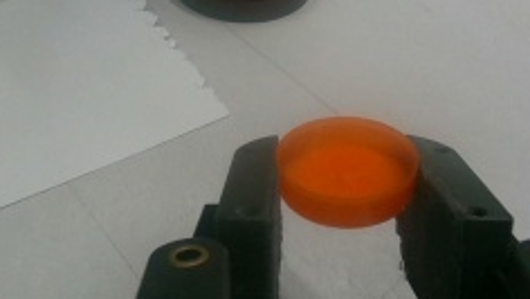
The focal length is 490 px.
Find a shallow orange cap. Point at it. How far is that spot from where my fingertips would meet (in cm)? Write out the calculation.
Where the fingertips would meet: at (336, 178), depth ≈ 11.2 cm
Shallow orange cap: at (346, 158), depth ≈ 8.4 cm
Forward = object depth − fingertip depth = 8.4 − 11.2 = -2.8 cm
Right of the fingertips ≈ 0.0 cm
Down from the fingertips ≈ -0.5 cm
Straight-line distance = √(forward² + right² + down²) = √((-2.8)² + 0.0² + (-0.5)²) = 2.8 cm
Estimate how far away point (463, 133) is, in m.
0.186
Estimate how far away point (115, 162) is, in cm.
16.3
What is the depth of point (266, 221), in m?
0.064
